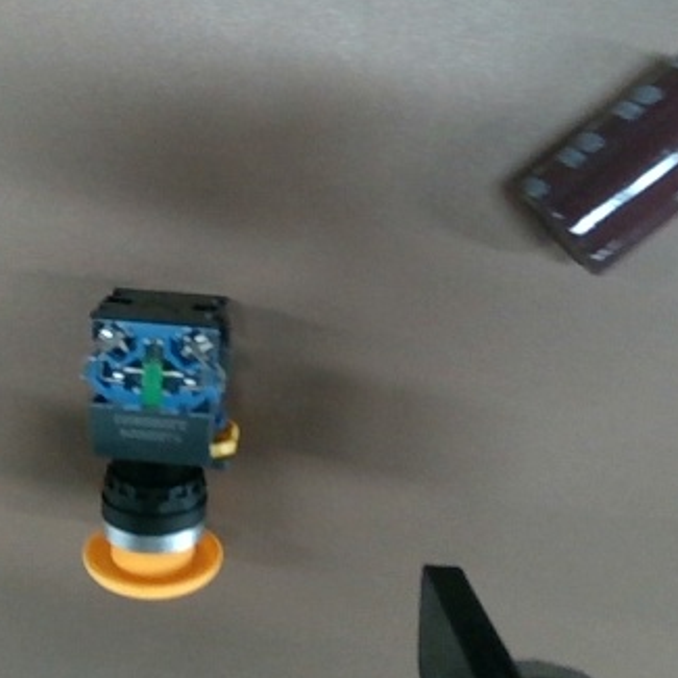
Input: Would nudging the dark cylinder @ 645,159 leftward in the camera's view give it more room from the yellow button @ 153,434?
Output: no
Input: Which way should a virtual pan shift the view, right or left, so that the yellow button @ 153,434 drifts toward the centre?
Output: left
